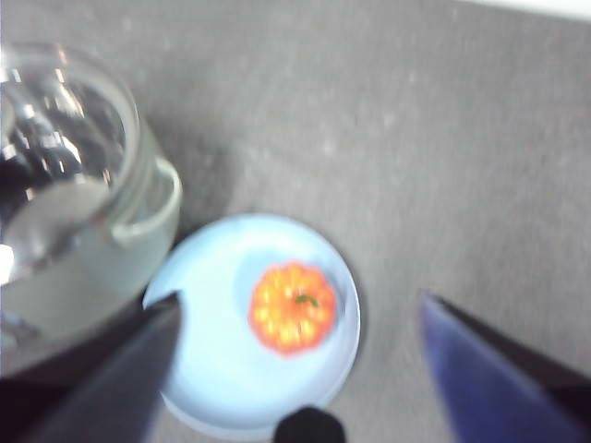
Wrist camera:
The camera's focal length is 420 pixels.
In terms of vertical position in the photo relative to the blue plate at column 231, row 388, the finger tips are further up.
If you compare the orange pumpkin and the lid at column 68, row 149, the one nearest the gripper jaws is the orange pumpkin.
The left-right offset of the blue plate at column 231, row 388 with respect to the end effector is 6 cm to the left.
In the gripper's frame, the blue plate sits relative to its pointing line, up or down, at 20 cm down.
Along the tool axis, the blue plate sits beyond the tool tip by 18 cm.
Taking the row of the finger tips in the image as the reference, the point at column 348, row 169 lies above it.
